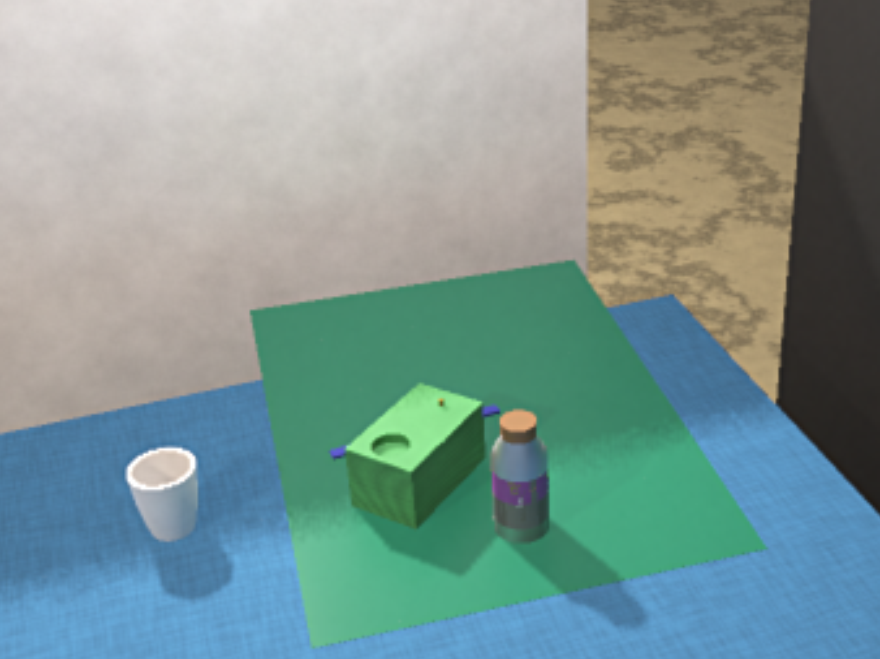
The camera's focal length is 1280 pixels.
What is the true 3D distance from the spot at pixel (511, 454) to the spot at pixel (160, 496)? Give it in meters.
0.294 metres
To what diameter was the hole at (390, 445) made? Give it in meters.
0.034 metres
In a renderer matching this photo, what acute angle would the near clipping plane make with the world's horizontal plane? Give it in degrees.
59 deg
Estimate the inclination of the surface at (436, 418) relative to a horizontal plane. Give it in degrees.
0 deg
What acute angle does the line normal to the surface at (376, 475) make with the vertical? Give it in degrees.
89 deg
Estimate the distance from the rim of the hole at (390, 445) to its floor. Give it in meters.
0.009 metres
